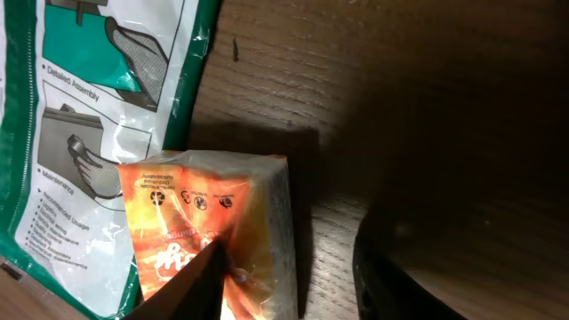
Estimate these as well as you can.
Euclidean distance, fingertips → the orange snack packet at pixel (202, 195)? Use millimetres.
36
